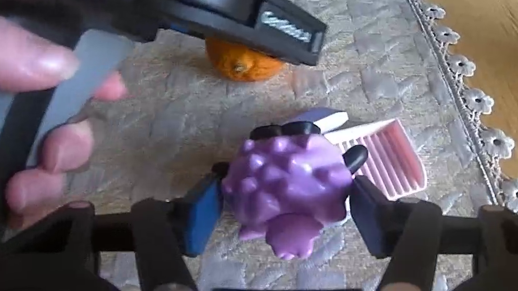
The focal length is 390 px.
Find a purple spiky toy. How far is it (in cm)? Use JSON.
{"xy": [286, 186], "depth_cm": 12.3}
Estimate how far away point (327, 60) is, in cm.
26.0
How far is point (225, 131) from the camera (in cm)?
22.0
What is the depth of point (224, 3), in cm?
11.0
